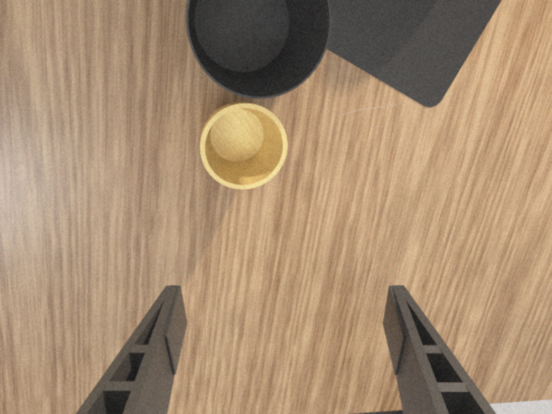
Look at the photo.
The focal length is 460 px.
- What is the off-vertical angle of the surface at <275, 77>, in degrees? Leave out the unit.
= 7
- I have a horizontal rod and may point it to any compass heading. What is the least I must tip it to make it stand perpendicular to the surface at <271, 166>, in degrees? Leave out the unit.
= 7
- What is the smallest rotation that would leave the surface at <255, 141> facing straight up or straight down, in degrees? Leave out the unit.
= 0
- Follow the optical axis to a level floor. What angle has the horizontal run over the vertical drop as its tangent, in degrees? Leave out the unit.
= 26
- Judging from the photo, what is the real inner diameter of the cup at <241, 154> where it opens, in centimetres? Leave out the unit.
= 4.5
